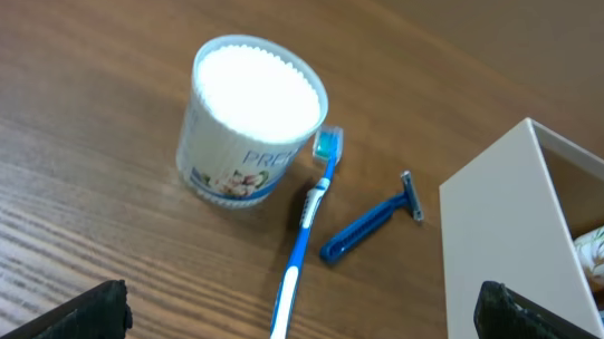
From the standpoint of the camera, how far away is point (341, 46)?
0.438 meters

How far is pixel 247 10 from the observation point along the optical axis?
1.308 feet

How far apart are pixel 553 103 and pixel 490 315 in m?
0.680

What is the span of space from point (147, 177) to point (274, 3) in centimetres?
29.1

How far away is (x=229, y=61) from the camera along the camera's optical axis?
211mm

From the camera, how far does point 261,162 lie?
206 mm

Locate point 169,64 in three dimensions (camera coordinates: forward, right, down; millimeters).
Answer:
(303, -111, -88)

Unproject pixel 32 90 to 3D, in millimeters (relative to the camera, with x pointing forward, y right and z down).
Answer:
(238, -177, -52)

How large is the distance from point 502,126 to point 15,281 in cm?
52.9

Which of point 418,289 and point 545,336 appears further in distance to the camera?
point 418,289

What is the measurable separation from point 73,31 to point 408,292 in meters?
0.324

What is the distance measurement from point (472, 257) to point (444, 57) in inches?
14.81

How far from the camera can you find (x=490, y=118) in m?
0.489

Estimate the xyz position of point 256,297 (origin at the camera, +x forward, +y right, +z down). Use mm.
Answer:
(218, -27, 77)

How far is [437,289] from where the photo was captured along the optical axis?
0.277 m

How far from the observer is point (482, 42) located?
577 mm

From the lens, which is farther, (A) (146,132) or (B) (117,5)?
(B) (117,5)

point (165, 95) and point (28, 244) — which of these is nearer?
point (28, 244)

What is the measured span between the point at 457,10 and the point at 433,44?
0.194 ft

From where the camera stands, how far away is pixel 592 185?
30.9 cm

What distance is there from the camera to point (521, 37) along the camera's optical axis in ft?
1.836

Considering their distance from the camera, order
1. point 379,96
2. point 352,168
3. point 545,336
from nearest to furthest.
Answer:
point 545,336, point 352,168, point 379,96

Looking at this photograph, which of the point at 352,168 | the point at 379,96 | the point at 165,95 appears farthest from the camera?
the point at 379,96
